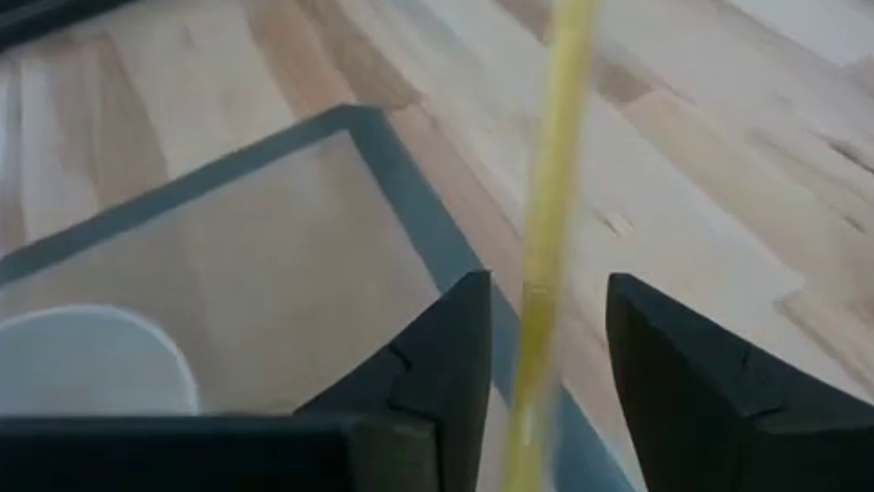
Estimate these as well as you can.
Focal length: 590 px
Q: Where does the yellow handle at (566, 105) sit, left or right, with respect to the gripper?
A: right
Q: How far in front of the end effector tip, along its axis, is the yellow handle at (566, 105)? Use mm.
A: 269
